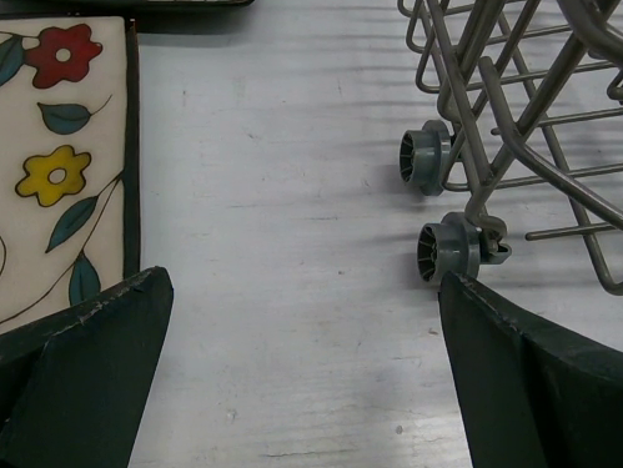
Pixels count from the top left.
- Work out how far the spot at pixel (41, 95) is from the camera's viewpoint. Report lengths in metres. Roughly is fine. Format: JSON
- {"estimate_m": 0.25}
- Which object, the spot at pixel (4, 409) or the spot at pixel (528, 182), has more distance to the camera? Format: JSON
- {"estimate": "spot at pixel (528, 182)"}
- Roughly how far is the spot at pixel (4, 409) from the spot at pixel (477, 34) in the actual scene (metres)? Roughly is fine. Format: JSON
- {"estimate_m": 0.16}
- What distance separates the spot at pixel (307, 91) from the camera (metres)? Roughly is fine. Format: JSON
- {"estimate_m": 0.28}
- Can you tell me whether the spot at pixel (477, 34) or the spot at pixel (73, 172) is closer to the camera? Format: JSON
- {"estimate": "spot at pixel (477, 34)"}
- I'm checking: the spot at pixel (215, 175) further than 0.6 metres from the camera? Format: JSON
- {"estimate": false}
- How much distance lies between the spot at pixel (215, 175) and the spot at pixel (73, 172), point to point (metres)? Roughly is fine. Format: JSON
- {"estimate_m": 0.06}
